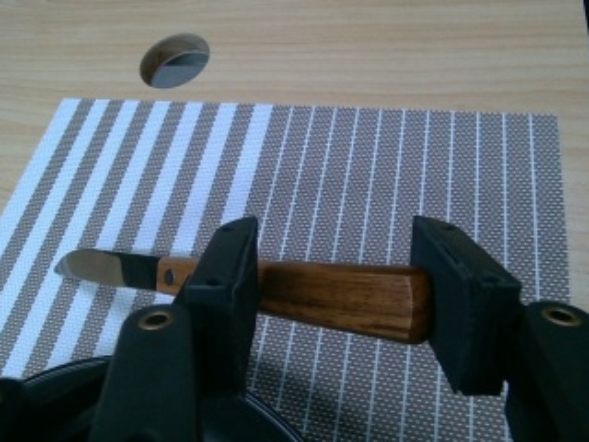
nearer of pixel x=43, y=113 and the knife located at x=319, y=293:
the knife located at x=319, y=293
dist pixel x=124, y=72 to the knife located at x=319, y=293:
9.7 inches
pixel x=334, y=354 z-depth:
6.8 inches
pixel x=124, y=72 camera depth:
10.8 inches
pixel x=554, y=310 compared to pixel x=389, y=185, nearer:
pixel x=554, y=310
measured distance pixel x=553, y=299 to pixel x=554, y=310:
4.7 inches
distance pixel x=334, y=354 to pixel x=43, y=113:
9.8 inches
